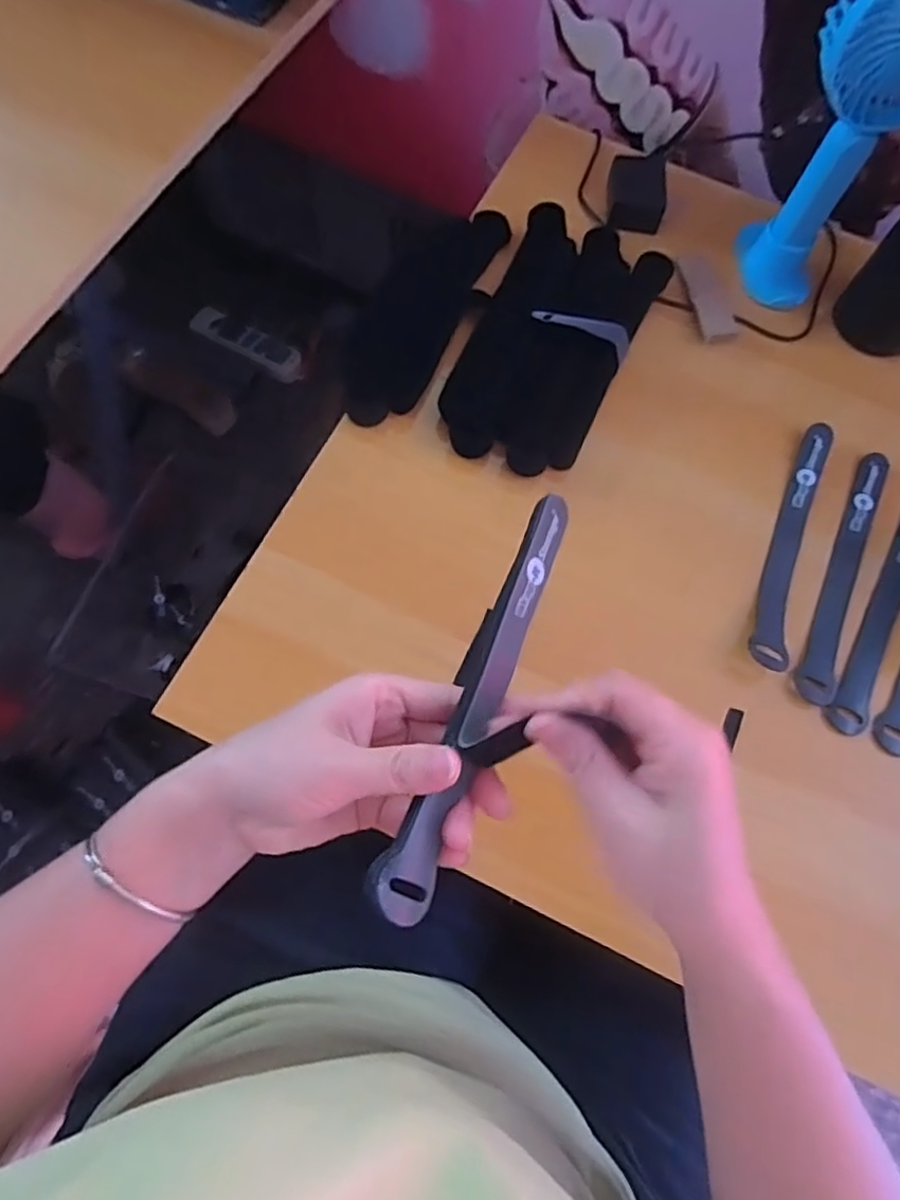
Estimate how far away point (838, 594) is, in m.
0.428
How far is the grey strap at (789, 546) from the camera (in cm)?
43.1
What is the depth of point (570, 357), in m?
0.461
